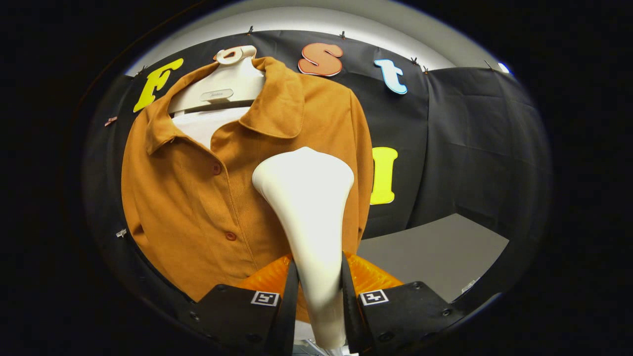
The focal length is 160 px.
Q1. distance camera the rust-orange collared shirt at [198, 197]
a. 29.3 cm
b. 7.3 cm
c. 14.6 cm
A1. c

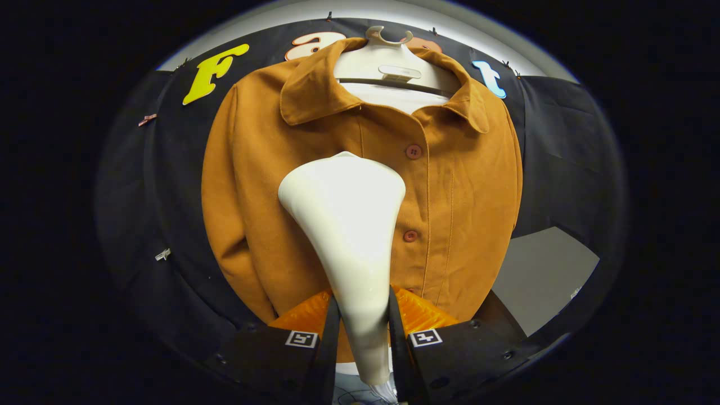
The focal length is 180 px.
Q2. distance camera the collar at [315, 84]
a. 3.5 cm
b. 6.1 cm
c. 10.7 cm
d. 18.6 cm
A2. c

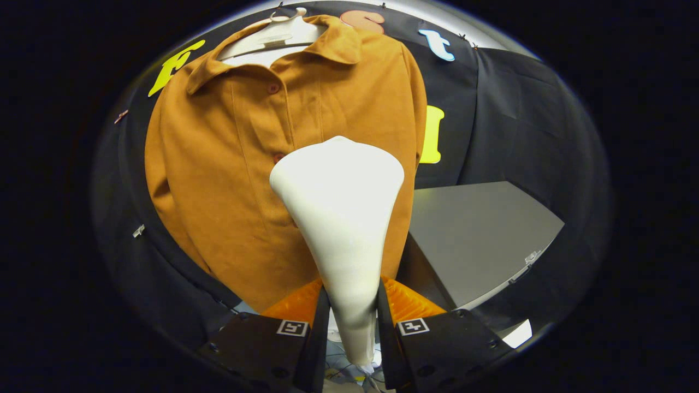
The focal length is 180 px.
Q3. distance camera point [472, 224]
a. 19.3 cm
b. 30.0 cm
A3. b

